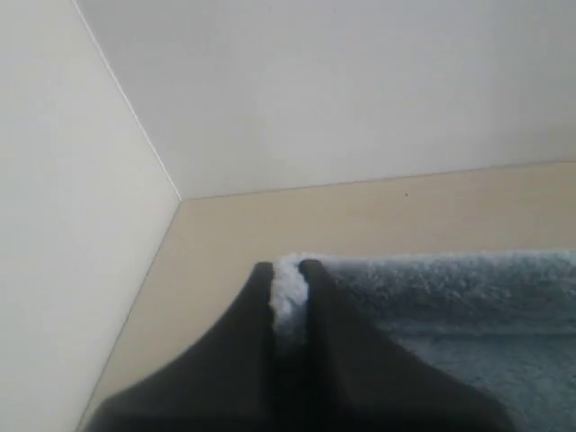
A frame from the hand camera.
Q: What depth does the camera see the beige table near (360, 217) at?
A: 727 mm
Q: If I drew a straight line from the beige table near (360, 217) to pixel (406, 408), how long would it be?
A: 683 mm
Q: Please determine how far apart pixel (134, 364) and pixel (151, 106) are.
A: 405 mm
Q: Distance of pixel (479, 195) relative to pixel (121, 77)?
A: 598 mm
